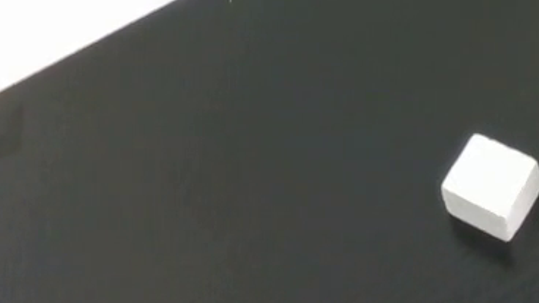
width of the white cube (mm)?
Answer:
41 millimetres
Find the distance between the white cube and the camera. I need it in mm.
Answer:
420 millimetres
